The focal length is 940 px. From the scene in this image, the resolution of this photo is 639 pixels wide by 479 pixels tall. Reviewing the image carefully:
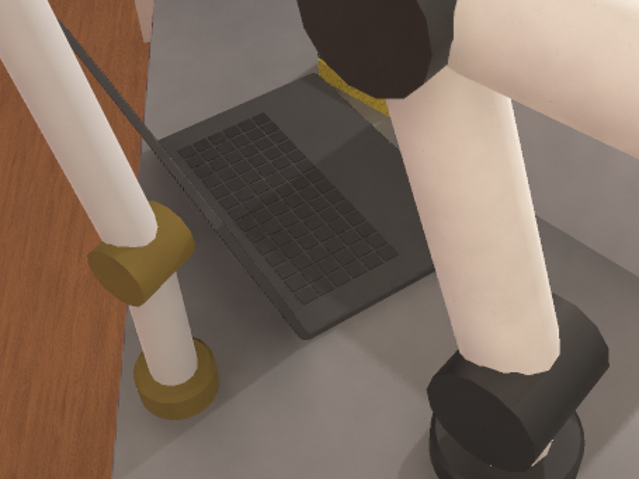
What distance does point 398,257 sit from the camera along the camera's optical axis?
0.918 metres

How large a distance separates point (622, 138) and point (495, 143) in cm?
10.0

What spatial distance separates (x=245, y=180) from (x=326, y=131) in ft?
0.378

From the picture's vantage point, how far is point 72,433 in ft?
6.016

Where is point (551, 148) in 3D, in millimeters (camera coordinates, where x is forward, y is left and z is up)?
(893, -221, 87)

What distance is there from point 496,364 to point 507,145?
0.167m

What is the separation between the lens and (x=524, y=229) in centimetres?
59.8

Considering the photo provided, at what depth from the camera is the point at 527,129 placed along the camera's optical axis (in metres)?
0.903

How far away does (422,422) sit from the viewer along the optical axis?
80.7 cm

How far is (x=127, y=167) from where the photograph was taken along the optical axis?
25.82 inches

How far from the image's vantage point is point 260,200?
38.57 inches

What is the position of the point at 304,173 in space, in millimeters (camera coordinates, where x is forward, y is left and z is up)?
(1004, 17, 71)

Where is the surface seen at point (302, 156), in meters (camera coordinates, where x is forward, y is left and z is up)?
(1.020, 0.018, 0.090)

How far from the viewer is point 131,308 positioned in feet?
2.407

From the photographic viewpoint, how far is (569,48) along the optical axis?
1.514ft
